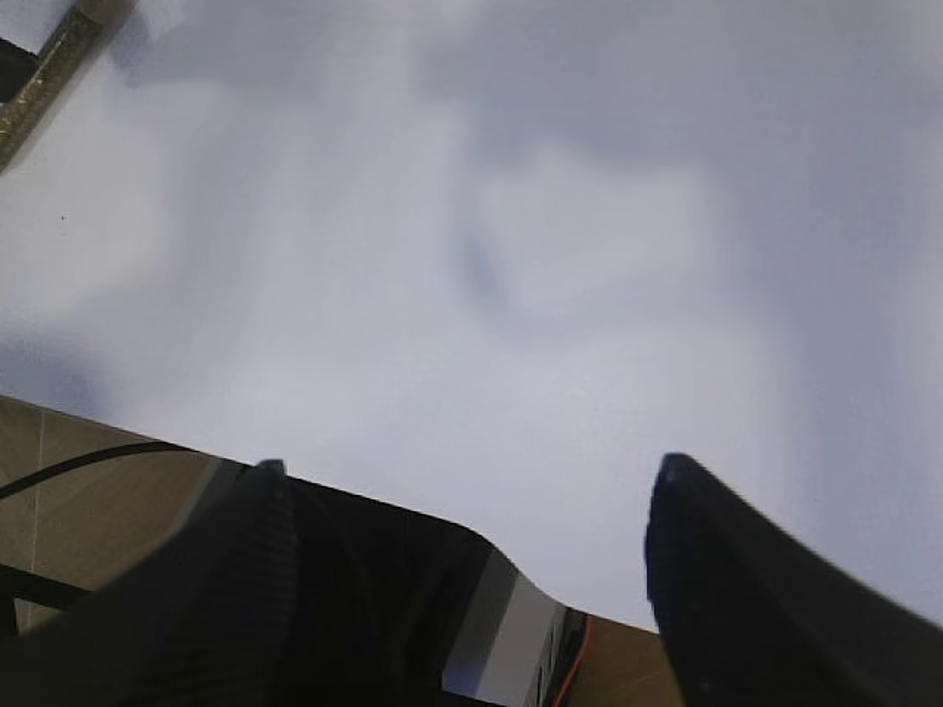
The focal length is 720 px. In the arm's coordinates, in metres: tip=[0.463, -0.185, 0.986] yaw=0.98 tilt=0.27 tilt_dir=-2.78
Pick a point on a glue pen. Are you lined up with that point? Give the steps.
Glue pen: pixel (53, 65)
Going straight down, the gripper lands at: (558, 264)
Gap right in the picture ≈ -0.226 m
Gap up in the picture ≈ 0.081 m
Picture right, in the arm's axes = (cos(yaw), sin(yaw)) = (cos(0.98), sin(0.98)) = (0.557, 0.830)
Picture up, in the arm's axes = (-sin(yaw), cos(yaw)) = (-0.830, 0.557)
Move = gap right × picture right + gap up × picture up = -0.226 × (0.557, 0.830) + 0.081 × (-0.830, 0.557) = (-0.193, -0.142) m
Target = tip + move = (0.463, -0.185) + (-0.193, -0.142) = (0.270, -0.327) m
Distance to move = √((-0.193)² + (-0.142)²) = 0.240 m
Lined up (within 0.02 m)? 0.240 ≥ 0.02, so no
